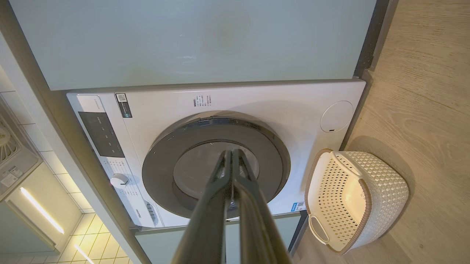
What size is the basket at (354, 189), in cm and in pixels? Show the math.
Real span ≈ 32.3 cm
Edge pixels: (319, 240), (377, 157)
Span in the image = √((377 - 319)² + (240 - 157)²) = 101 px
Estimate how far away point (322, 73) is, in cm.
49.2
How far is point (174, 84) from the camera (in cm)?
45.1
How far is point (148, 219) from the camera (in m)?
0.719
